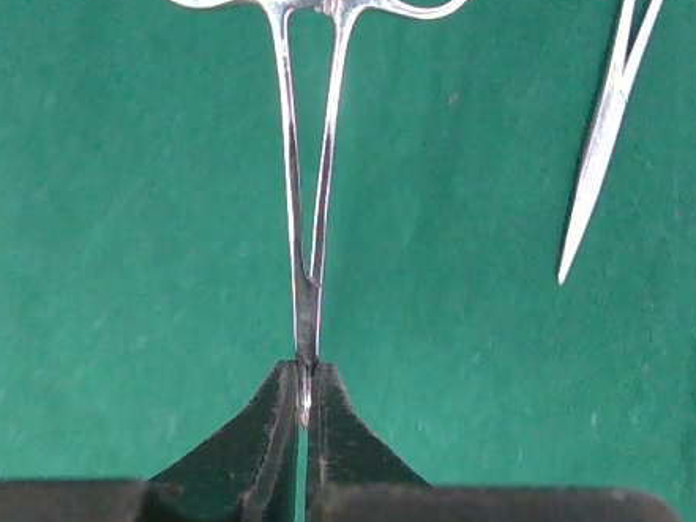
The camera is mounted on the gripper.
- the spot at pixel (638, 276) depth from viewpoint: 198 mm
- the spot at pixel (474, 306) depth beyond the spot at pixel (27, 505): 166 mm
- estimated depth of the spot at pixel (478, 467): 209 mm
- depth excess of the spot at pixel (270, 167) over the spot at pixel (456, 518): 153 mm
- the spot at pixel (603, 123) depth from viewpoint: 187 mm
